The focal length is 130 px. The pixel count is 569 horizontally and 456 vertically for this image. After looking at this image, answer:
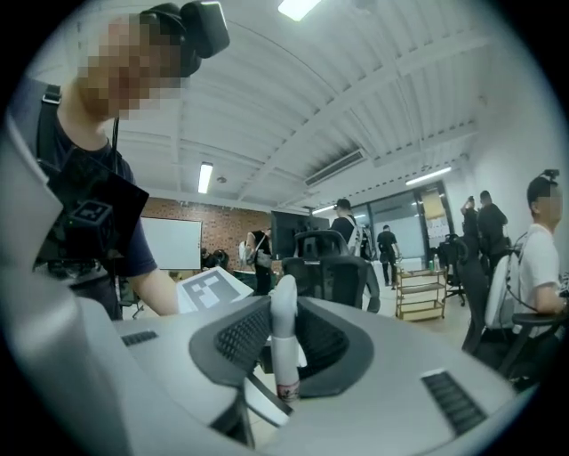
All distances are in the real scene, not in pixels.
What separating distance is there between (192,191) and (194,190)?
0.227ft

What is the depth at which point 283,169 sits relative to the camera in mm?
3000

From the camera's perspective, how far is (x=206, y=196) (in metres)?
3.457

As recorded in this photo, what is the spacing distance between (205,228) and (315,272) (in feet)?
11.312

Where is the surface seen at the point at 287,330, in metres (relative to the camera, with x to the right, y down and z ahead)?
(0.003, 0.083, 0.089)

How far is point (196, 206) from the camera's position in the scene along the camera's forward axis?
3.288m

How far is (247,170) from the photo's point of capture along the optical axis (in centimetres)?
292.4

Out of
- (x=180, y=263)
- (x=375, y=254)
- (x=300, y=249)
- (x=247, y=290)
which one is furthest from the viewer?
(x=375, y=254)

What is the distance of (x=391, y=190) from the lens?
3.585 metres

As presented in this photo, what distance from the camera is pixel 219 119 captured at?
5.064 ft

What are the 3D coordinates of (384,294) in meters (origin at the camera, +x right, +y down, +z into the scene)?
(2.196, 1.502, 2.324)

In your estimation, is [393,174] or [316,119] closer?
[316,119]

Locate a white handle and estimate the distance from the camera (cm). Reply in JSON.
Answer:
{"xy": [282, 329], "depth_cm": 8.9}

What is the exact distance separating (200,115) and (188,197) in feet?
7.778

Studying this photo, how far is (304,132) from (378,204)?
12.777ft

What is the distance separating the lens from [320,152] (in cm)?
244.7

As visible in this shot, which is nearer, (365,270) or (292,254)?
(365,270)

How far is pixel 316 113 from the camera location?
1.544m
